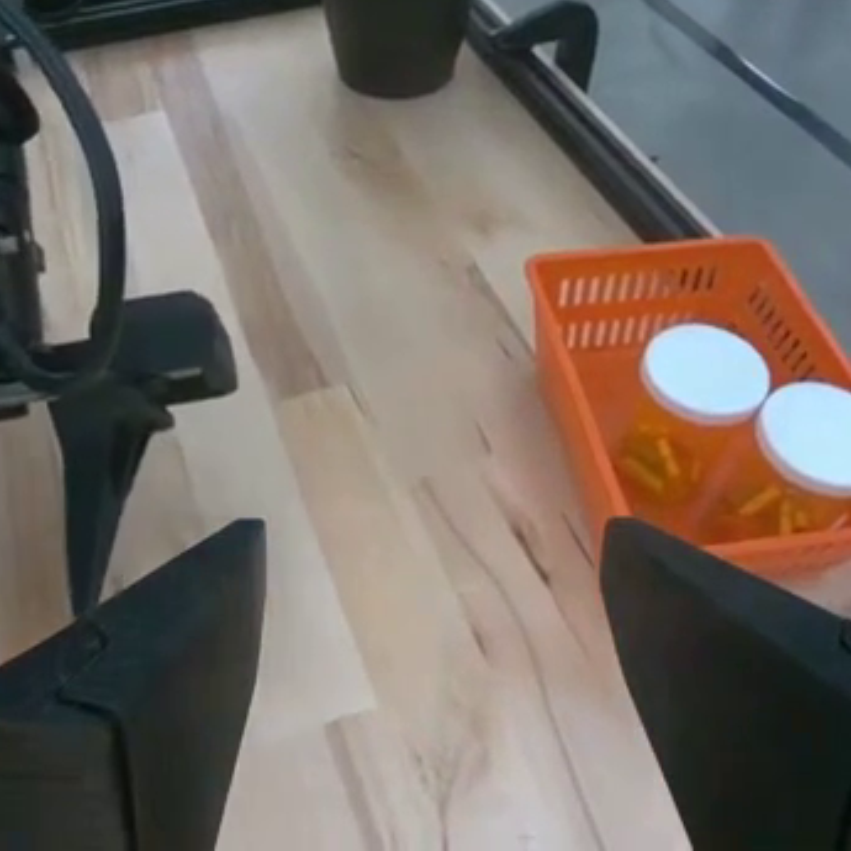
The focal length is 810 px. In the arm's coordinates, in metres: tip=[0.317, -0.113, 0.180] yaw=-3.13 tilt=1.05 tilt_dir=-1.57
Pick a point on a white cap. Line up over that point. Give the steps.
White cap: at (827, 440)
Where the gripper would land: below the picture
Error right in the picture ≈ 0.152 m
Error up in the picture ≈ 0.112 m
Picture right, in the arm's axes = (cos(yaw), sin(yaw)) = (cos(-3.13), sin(-3.13)) = (-1.000, -0.012)
Picture up, in the arm's axes = (-sin(yaw), cos(yaw)) = (0.012, -1.000)
Move = error right × picture right + error up × picture up = 0.152 × (-1.000, -0.012) + 0.112 × (0.012, -1.000) = (-0.151, -0.114) m
Goal = tip + move = (0.317, -0.113) + (-0.151, -0.114) = (0.166, -0.227) m
Length of the move = √((-0.151)² + (-0.114)²) = 0.189 m
Lined up already (within 0.02 m)? 0.189 ≥ 0.02, so no
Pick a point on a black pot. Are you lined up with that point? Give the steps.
Black pot: at (398, 3)
Where the gripper would land: below the picture
Error right in the picture ≈ 0.014 m
Error up in the picture ≈ 0.434 m
Picture right, in the arm's axes = (cos(yaw), sin(yaw)) = (cos(-3.13), sin(-3.13)) = (-1.000, -0.012)
Picture up, in the arm's axes = (-sin(yaw), cos(yaw)) = (0.012, -1.000)
Move = error right × picture right + error up × picture up = 0.014 × (-1.000, -0.012) + 0.434 × (0.012, -1.000) = (-0.009, -0.434) m
Goal = tip + move = (0.317, -0.113) + (-0.009, -0.434) = (0.308, -0.547) m
Length of the move = √((-0.009)² + (-0.434)²) = 0.434 m
Lined up (within 0.02 m)? 0.434 ≥ 0.02, so no
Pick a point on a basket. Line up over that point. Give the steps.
Basket: at (612, 294)
Where the gripper would land: below the picture
Error right in the picture ≈ 0.108 m
Error up in the picture ≈ 0.220 m
Picture right, in the arm's axes = (cos(yaw), sin(yaw)) = (cos(-3.13), sin(-3.13)) = (-1.000, -0.012)
Picture up, in the arm's axes = (-sin(yaw), cos(yaw)) = (0.012, -1.000)
Move = error right × picture right + error up × picture up = 0.108 × (-1.000, -0.012) + 0.220 × (0.012, -1.000) = (-0.105, -0.221) m
Goal = tip + move = (0.317, -0.113) + (-0.105, -0.221) = (0.212, -0.334) m
Length of the move = √((-0.105)² + (-0.221)²) = 0.245 m
Lined up already (within 0.02 m)? 0.245 ≥ 0.02, so no
